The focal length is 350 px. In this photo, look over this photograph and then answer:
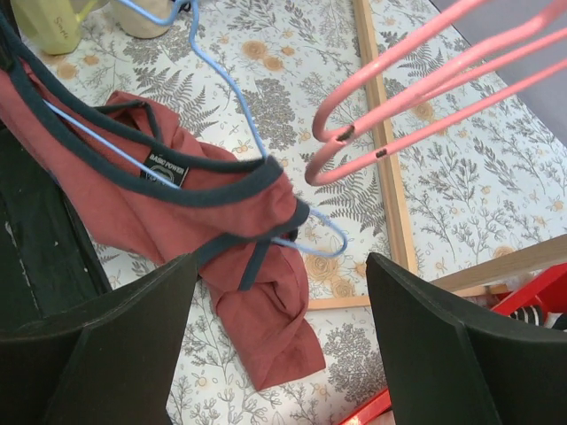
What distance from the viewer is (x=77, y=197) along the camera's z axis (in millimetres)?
323

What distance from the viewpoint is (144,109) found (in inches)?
18.05

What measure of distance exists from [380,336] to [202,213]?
207 millimetres

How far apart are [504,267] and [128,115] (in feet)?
1.465

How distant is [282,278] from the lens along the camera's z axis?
0.374 meters

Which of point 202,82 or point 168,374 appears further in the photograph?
point 202,82

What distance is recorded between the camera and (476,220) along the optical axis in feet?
1.634

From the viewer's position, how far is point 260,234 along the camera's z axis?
29.6cm

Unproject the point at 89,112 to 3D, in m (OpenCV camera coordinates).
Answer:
(-0.164, -0.087, 0.291)

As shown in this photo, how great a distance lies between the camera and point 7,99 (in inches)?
10.88

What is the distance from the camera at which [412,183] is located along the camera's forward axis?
1.665 ft

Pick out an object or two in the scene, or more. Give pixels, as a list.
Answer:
- hanger (247,113)

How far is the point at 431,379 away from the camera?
0.276ft

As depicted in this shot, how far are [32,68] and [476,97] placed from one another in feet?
2.019

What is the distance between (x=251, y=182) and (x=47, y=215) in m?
0.320

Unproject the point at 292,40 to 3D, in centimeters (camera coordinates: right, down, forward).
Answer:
(1.5, -29.6, 58.2)

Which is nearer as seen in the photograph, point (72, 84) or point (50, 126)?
point (50, 126)

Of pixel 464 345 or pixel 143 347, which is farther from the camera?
pixel 143 347
